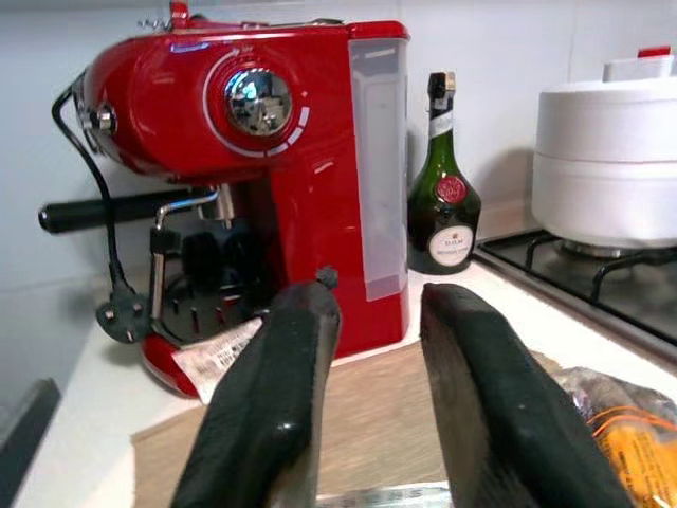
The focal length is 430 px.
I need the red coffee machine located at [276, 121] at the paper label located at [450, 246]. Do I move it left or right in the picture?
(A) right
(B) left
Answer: A
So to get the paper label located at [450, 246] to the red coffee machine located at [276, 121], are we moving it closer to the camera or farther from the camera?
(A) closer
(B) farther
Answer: A
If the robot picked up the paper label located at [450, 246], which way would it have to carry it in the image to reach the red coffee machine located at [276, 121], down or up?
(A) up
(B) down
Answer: A
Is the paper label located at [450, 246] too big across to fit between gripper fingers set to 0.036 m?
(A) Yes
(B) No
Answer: A
